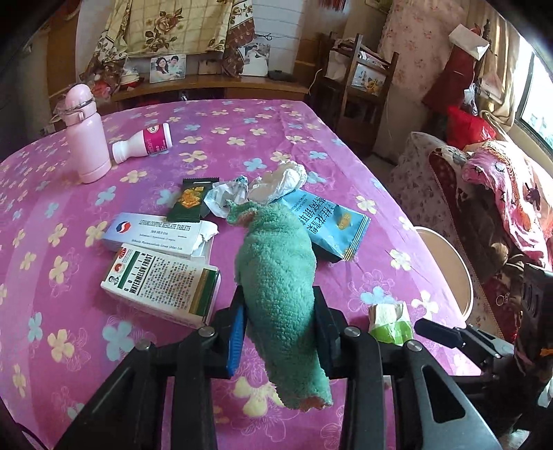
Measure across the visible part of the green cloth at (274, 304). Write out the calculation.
Real size ≈ 3.3 cm
Opposite edges: (247, 308), (314, 299)
Apparent size = √((314 - 247)² + (308 - 299)²) = 68 px
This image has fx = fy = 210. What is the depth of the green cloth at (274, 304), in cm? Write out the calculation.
Distance from the camera = focal length × real size / apparent size = 210 × 3.3 / 68 = 10.2 cm
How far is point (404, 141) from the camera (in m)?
1.335
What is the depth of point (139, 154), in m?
0.291
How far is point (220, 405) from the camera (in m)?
0.121
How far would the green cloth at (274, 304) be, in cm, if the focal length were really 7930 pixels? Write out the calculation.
Distance from the camera = focal length × real size / apparent size = 7930 × 3.3 / 68 = 384.8 cm
